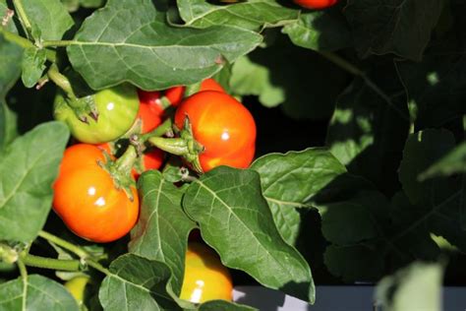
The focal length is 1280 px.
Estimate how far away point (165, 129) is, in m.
0.690
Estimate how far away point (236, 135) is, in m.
0.675
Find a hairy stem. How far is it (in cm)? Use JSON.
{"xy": [50, 263], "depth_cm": 68.1}
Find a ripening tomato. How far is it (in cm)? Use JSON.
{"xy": [92, 197], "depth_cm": 66.2}
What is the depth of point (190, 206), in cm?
68.0
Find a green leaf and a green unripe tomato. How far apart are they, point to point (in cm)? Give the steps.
Green leaf: pixel (246, 230), depth ~ 66.9 cm
Green unripe tomato: pixel (108, 114), depth ~ 67.2 cm
Difference across the image ~ 9.5 cm
Depth difference = 67.2 - 66.9 = 0.3 cm
Total distance = sqrt(difference across the image**2 + depth difference**2) = sqrt(9.5**2 + 0.3**2) = 9.5 cm
